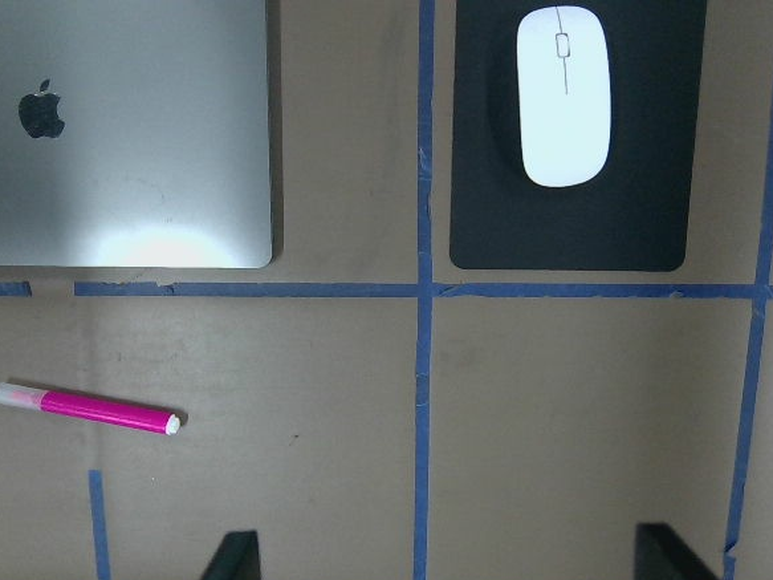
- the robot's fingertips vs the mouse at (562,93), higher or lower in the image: Lower.
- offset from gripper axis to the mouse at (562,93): Right by 9 centimeters, up by 17 centimeters.
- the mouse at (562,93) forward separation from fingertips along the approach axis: 25 centimeters.
